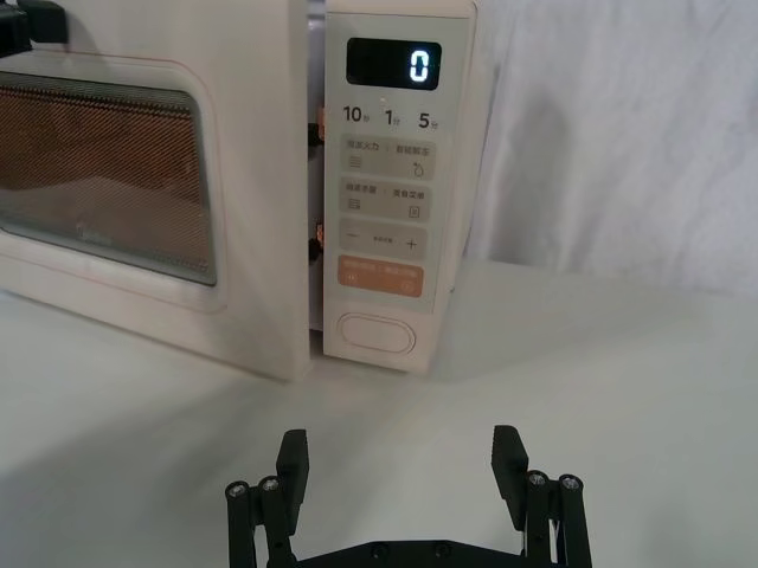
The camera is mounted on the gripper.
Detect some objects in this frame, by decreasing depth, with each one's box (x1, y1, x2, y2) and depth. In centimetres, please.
- white curtain: [468, 0, 758, 297], 55.0 cm
- white microwave oven: [0, 0, 492, 380], 27.6 cm

